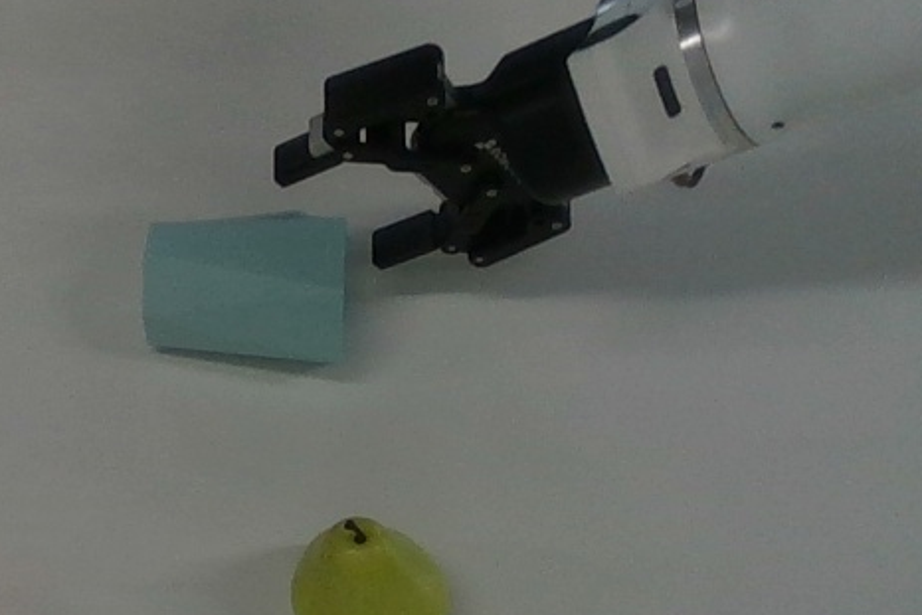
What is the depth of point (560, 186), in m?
0.828
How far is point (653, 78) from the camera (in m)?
0.747
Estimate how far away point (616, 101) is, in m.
0.737
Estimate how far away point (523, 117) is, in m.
0.809
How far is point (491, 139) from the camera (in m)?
0.839
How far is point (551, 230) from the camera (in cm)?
90.3
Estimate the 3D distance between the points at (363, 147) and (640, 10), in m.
0.146
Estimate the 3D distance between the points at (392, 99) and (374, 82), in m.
0.016
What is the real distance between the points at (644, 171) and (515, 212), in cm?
17.1
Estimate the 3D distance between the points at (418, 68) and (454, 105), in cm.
2.7
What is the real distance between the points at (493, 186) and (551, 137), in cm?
5.7
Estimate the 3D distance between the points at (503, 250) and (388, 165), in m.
0.103
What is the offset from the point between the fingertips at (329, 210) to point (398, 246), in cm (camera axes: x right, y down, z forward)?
3.8, 1.5, 2.1
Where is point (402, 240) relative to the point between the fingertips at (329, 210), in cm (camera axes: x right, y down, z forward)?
4.0, 1.2, 2.1
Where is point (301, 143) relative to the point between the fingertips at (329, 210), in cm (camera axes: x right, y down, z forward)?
-1.7, -2.3, -5.2
